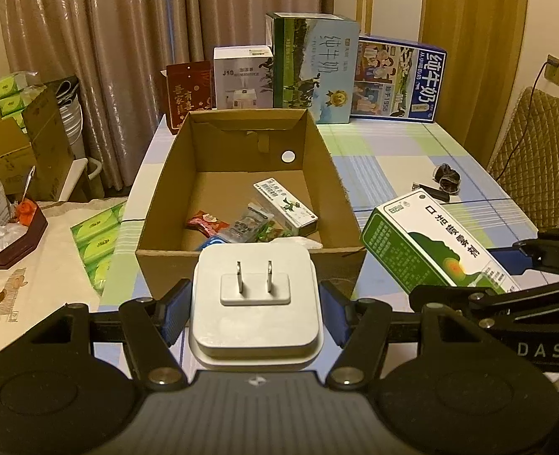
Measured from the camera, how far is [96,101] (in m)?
1.348

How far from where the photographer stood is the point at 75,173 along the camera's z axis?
1.165 metres

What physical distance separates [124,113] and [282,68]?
4.029 feet

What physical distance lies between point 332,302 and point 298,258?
0.033 m

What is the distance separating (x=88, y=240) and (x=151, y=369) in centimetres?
75.7

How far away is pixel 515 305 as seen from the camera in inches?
4.17

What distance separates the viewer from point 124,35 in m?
1.227

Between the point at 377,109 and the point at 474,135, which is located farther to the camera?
the point at 474,135

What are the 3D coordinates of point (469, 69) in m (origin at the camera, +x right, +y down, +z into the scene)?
(0.654, -0.516, 0.811)

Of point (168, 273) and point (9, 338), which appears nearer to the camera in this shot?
point (168, 273)

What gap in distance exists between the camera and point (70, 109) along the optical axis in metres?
1.155

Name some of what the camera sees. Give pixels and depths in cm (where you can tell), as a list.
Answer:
- dark red bag (189, 91): 64.4 cm
- slim white-green carton (285, 206): 47.7 cm
- white appliance box (243, 76): 64.0 cm
- white square plug adapter (254, 304): 12.9 cm
- red wrapper (208, 225): 45.5 cm
- open brown cardboard box (248, 179)

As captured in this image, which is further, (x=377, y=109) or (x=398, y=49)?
(x=377, y=109)

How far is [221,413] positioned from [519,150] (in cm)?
123.5

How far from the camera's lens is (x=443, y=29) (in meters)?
0.711

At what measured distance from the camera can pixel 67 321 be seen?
0.252ft

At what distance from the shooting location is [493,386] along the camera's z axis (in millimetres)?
50

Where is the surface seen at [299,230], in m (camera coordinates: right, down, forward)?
(0.029, 0.004, 0.450)
